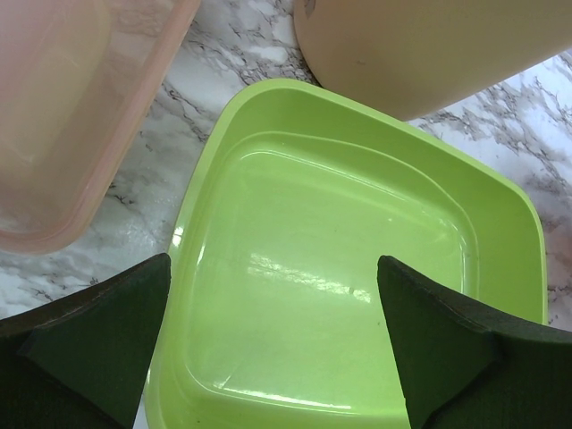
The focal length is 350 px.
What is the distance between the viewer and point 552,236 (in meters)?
0.50

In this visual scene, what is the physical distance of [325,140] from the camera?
0.32 meters

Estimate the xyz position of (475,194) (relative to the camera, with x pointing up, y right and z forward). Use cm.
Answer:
(2.6, 19.9, 37.2)

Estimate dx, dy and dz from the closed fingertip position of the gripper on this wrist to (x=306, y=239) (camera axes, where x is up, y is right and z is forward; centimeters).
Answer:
(-0.1, 2.3, 18.6)

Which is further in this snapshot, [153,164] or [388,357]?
[388,357]

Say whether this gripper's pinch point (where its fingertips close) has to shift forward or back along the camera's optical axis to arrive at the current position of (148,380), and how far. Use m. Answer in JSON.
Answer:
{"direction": "forward", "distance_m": 0.046}

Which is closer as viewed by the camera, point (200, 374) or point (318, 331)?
point (200, 374)

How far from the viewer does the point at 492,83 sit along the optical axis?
11.52 inches

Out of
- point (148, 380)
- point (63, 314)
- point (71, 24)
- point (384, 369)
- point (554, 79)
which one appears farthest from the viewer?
point (554, 79)

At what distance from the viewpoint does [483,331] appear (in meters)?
0.07

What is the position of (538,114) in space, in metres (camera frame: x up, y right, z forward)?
(0.158, 0.379, 0.526)

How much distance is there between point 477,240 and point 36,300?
0.43m

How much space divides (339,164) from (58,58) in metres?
0.25

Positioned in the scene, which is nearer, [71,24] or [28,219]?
[28,219]

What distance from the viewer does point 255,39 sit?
1.130 ft

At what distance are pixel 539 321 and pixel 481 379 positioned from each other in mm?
350

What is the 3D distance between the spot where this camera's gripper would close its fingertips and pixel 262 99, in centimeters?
15.3

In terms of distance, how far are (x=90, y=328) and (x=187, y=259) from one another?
0.20 metres

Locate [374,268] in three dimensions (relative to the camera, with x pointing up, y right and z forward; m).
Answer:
(-0.052, 0.089, 0.362)

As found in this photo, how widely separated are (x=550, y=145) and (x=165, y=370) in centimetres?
60.2

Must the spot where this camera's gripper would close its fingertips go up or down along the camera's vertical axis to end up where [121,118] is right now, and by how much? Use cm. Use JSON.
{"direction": "up", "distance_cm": 7.0}

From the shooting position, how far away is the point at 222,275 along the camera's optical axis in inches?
11.74

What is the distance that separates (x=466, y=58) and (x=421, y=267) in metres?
0.22

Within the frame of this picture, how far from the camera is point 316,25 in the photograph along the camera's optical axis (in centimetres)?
31.4

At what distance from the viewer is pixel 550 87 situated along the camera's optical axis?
0.55 m

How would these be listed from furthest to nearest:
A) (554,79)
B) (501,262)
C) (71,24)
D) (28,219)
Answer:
(554,79) → (501,262) → (71,24) → (28,219)

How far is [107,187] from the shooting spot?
0.559 ft
